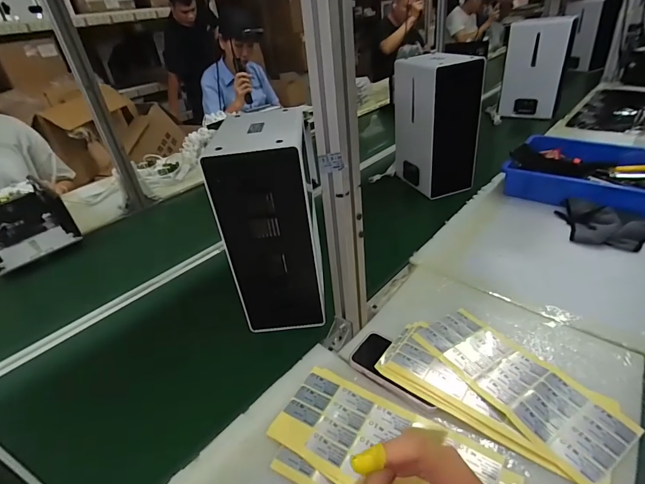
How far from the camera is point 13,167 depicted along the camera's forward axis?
1.340 meters

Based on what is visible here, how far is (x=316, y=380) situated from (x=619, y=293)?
0.650 meters

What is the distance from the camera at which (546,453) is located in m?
0.444

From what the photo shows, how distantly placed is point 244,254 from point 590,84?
2341mm

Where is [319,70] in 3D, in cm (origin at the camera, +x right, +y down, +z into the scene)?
(-0.3, -19.6, 41.7)

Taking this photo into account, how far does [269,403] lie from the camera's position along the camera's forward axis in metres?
0.534

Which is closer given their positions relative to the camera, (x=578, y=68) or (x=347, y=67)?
(x=347, y=67)

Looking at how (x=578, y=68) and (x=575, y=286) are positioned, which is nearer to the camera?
(x=575, y=286)

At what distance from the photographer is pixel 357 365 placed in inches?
22.29

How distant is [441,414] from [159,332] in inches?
18.78

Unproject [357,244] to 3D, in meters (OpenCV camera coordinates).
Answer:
(0.052, 0.004, 0.551)

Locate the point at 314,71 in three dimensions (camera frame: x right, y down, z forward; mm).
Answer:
(-10, -197, 421)

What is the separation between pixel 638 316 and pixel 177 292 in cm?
87.6

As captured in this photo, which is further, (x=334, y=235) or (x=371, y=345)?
(x=371, y=345)

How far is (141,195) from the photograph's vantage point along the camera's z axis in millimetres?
1161

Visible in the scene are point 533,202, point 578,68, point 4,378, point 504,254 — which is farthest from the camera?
point 578,68

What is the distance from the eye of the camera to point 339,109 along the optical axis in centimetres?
43.3

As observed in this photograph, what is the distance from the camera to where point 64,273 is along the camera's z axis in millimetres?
1006

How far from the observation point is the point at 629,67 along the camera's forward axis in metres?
1.659

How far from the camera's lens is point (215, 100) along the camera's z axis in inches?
74.39

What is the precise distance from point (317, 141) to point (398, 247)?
2.594ft

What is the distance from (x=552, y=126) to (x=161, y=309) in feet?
4.968

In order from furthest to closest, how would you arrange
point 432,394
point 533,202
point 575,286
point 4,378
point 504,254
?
point 504,254 → point 533,202 → point 575,286 → point 4,378 → point 432,394
